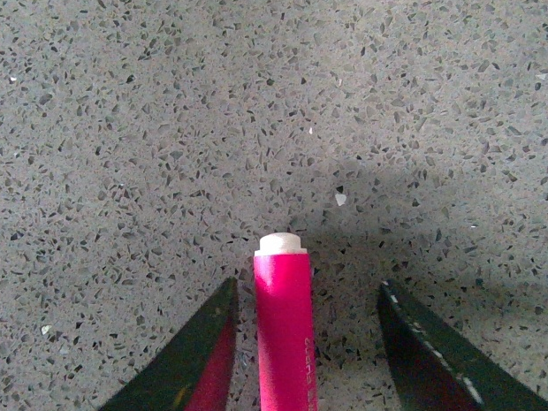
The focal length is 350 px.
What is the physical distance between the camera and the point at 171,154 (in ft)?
0.38

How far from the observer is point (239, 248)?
10.8 cm

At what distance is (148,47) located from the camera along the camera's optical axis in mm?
124

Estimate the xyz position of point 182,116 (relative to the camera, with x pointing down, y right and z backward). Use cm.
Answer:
(-3.0, -3.0, -11.8)

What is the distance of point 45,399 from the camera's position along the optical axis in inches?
4.12

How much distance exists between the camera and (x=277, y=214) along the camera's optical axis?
0.356ft

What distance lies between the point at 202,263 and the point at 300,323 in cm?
3.6

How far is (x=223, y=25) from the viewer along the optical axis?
0.12 metres

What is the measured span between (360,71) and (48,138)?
0.11 m

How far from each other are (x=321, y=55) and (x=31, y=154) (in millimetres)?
104

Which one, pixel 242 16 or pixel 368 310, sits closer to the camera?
pixel 368 310

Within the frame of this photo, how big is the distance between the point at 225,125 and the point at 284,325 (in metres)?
0.07

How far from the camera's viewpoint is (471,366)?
0.213 ft

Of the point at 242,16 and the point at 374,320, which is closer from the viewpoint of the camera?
the point at 374,320

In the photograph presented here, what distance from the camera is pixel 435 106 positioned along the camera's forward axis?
4.34 inches

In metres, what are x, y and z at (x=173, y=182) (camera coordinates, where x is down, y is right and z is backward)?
(-0.007, -0.032, -0.113)

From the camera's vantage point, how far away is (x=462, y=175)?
106 mm

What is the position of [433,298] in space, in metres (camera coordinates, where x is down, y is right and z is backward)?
(0.027, 0.046, -0.100)
